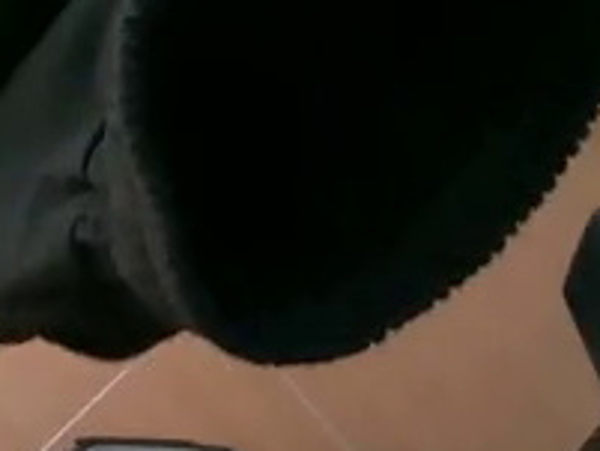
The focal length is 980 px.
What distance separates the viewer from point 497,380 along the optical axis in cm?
142.3

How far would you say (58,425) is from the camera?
1126 millimetres

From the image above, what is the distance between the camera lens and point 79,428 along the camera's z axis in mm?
1137

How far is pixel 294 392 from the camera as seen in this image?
127.5 centimetres

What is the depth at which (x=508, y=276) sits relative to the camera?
1.485 m
